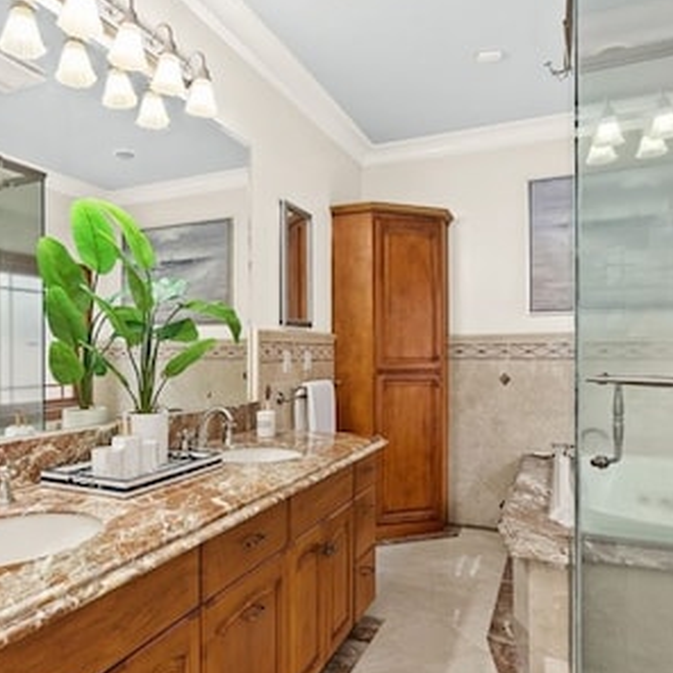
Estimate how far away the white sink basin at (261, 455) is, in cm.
207.2
